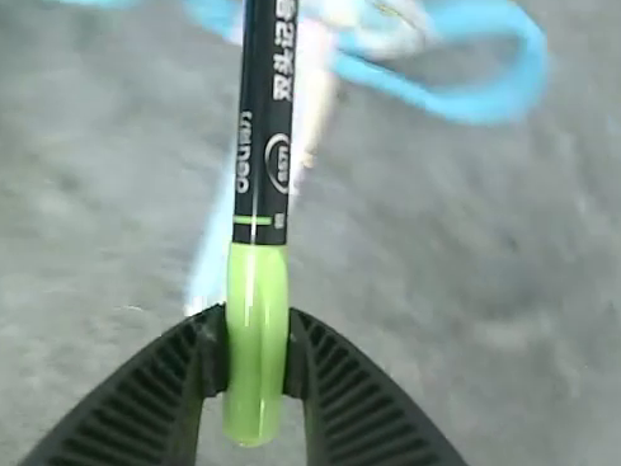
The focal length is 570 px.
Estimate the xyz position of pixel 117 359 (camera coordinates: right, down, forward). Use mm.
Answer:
(-73, 48, 216)

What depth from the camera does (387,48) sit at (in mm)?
213

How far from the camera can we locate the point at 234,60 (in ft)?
0.674

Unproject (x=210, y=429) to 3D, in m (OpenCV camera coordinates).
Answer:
(-0.039, 0.077, 0.224)

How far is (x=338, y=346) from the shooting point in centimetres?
11.6

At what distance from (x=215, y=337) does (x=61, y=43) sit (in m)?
0.135

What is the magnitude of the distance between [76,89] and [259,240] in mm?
117

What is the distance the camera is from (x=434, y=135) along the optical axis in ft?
0.725

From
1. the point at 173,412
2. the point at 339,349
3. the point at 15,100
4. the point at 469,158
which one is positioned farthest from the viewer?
the point at 469,158

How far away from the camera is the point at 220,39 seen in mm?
203

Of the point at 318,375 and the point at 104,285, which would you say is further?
the point at 104,285

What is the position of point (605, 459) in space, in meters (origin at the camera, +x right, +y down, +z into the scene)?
(0.127, 0.097, 0.250)

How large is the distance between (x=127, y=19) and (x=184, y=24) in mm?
19

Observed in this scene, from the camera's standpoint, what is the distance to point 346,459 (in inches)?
3.47

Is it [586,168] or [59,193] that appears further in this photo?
[586,168]

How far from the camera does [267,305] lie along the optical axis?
122 mm

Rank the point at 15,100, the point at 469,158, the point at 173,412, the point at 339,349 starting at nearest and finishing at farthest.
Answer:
the point at 173,412 < the point at 339,349 < the point at 15,100 < the point at 469,158

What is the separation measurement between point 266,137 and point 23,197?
0.406 feet

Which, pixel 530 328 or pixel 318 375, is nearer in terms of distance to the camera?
pixel 318 375

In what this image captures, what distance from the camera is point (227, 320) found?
0.409ft

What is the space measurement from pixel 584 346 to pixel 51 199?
21.8 centimetres

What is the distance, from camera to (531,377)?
24.0 cm

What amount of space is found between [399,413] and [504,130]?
0.517ft
